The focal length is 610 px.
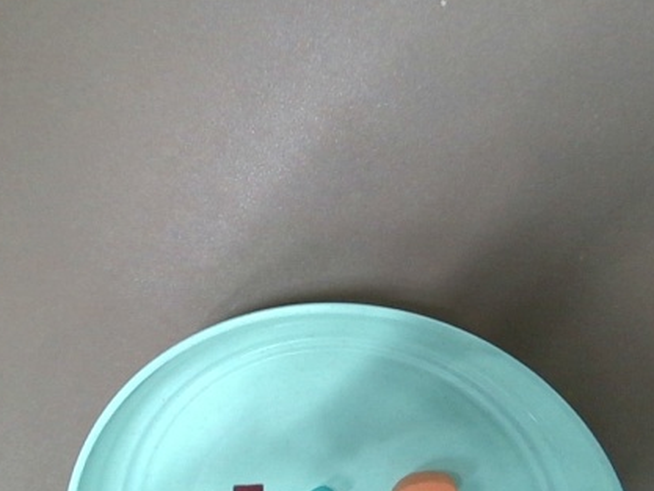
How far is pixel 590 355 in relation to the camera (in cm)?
21.1

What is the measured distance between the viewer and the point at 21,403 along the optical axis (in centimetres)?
22.4

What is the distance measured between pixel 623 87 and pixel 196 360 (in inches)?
6.41

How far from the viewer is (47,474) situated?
8.89 inches

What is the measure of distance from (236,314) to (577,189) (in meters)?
0.123

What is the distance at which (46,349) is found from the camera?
0.726ft

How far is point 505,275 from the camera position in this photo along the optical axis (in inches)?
8.27

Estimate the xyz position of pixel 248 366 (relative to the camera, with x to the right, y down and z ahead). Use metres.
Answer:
(-0.027, 0.041, 0.205)

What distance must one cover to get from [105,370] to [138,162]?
79mm

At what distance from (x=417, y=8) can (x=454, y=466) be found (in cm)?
15.3

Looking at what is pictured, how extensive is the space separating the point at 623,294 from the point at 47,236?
0.202 m

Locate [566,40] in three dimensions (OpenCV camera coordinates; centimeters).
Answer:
(7.5, -6.4, 20.4)

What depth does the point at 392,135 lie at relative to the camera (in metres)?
0.208

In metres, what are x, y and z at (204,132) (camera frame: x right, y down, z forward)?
(-0.043, -0.039, 0.212)

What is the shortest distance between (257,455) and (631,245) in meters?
0.146

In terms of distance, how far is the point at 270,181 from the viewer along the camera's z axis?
212 millimetres

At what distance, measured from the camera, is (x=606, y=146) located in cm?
20.6

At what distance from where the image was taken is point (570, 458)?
0.195 metres
